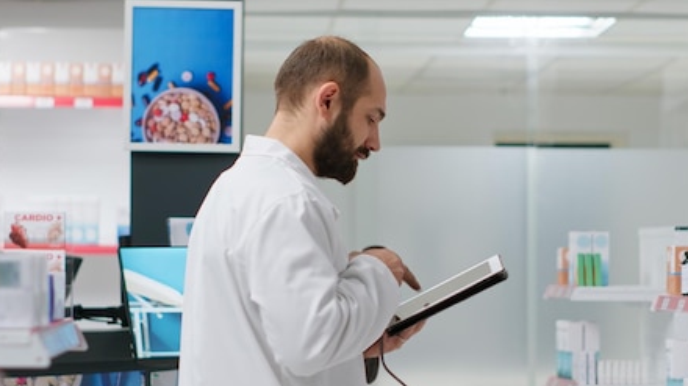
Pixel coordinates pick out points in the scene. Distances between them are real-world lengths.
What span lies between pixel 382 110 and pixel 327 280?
415mm

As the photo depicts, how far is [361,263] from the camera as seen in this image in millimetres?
2160

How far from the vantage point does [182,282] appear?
318cm

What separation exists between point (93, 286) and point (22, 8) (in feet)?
5.46

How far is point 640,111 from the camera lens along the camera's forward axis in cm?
672

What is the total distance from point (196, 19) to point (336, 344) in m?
2.85

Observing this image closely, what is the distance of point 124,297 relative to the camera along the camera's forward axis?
10.6ft

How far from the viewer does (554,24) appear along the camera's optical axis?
6.69 metres

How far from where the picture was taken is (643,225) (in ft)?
21.6

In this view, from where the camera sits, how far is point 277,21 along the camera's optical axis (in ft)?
21.5

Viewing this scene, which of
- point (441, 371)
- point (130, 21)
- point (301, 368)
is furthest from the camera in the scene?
point (441, 371)

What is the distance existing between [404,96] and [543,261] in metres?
1.17

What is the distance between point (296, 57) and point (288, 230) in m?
0.39

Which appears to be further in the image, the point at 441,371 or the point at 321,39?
the point at 441,371

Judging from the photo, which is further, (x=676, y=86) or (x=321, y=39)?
(x=676, y=86)

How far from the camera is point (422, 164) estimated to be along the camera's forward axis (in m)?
6.54

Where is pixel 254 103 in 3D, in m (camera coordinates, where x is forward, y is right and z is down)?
(6.51, -0.48, -0.48)

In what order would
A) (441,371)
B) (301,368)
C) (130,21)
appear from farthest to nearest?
1. (441,371)
2. (130,21)
3. (301,368)

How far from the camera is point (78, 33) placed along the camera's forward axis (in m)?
7.07

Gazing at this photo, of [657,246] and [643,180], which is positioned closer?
[657,246]

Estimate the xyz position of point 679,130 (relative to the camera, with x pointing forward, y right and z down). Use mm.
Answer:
(6737, 1867, -348)

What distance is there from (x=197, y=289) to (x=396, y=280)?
0.36 metres

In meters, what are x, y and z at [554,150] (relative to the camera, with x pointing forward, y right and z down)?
(6.60, 1.14, -0.23)
